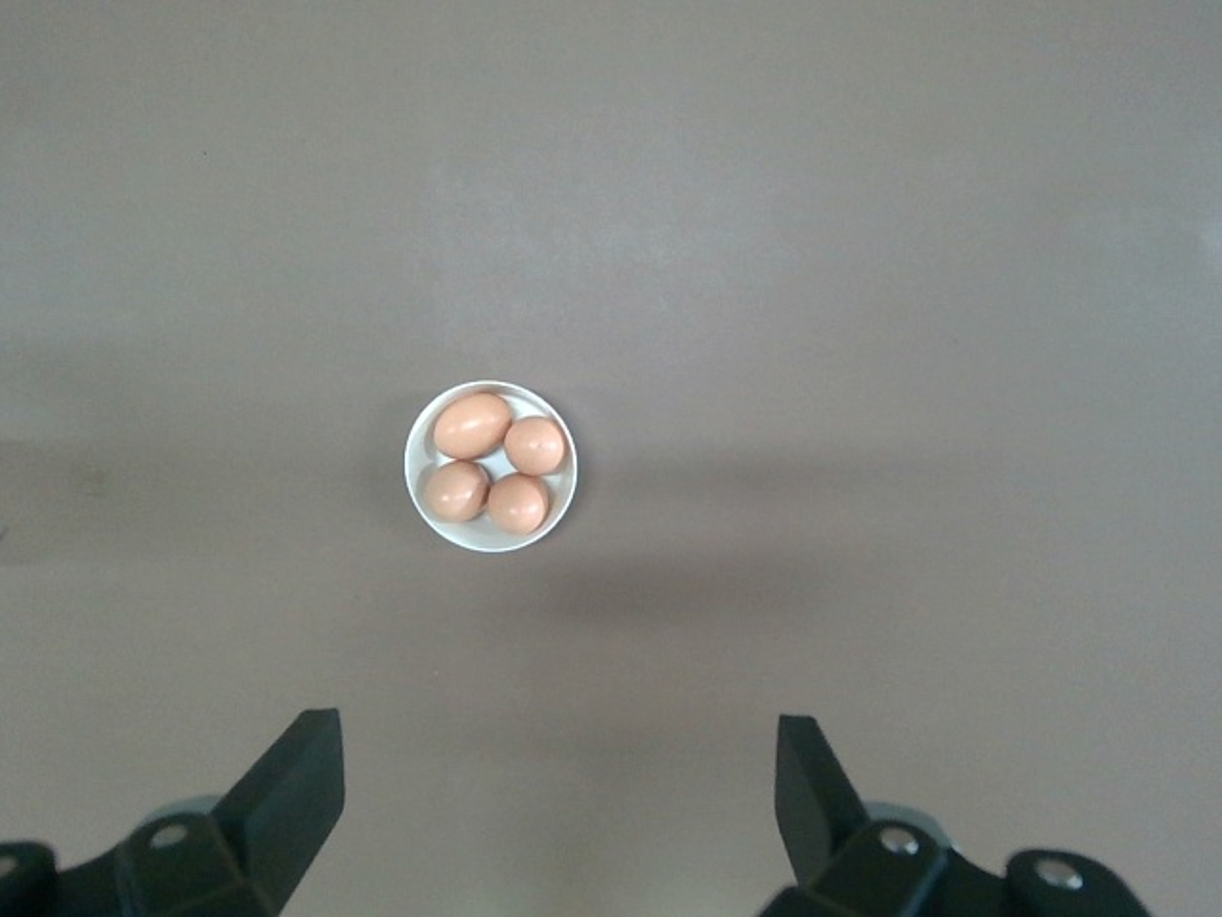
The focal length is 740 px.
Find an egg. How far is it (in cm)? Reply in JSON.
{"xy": [472, 425], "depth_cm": 51.1}
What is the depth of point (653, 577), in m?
0.566
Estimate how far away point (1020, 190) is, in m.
0.516
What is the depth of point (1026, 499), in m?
0.551
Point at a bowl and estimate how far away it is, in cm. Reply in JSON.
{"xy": [422, 459], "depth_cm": 52.8}
